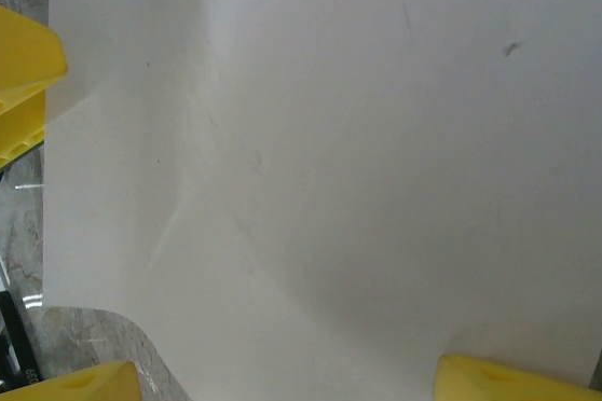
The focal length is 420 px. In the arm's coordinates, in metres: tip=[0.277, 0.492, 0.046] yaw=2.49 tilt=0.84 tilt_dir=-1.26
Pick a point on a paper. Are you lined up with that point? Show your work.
Paper: pixel (336, 175)
Going straight down, the gripper lands at: (353, 349)
Offset right in the picture: about -0.003 m
Offset up in the picture: about 0.047 m
Picture right, in the arm's axes = (cos(yaw), sin(yaw)) = (cos(2.49), sin(2.49)) = (-0.795, 0.606)
Picture up, in the arm's axes = (-sin(yaw), cos(yaw)) = (-0.606, -0.795)
Move = offset right * picture right + offset up * picture up = -0.003 * (-0.795, 0.606) + 0.047 * (-0.606, -0.795) = (-0.026, -0.039) m
Target = tip + move = (0.277, 0.492) + (-0.026, -0.039) = (0.251, 0.453) m
Distance to move = sqrt((-0.026)^2 + (-0.039)^2) = 0.047 m
Lined up (within 0.02 m)? 0.047 >= 0.02, so no
